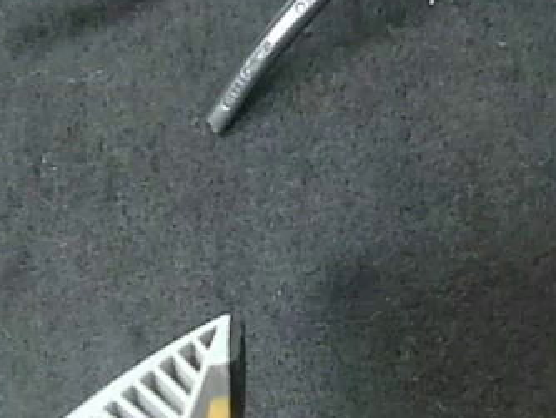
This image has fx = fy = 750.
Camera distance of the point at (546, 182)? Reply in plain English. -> The point at (546, 182) lies at roughly 14.4 centimetres from the camera.
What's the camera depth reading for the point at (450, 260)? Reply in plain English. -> In camera coordinates, the point at (450, 260) has a depth of 14.9 centimetres.
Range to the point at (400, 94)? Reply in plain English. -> Looking through the camera, the point at (400, 94) is about 15.7 centimetres away.
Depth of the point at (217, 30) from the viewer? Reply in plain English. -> The scene depth at the point at (217, 30) is 17.6 centimetres.
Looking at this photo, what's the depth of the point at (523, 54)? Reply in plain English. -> Seen from the camera, the point at (523, 54) lies at a depth of 14.8 centimetres.
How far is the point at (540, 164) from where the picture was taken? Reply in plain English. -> From the lens, the point at (540, 164) is about 14.5 centimetres away.
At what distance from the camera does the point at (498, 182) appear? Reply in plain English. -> The distance from the camera to the point at (498, 182) is 14.7 centimetres.
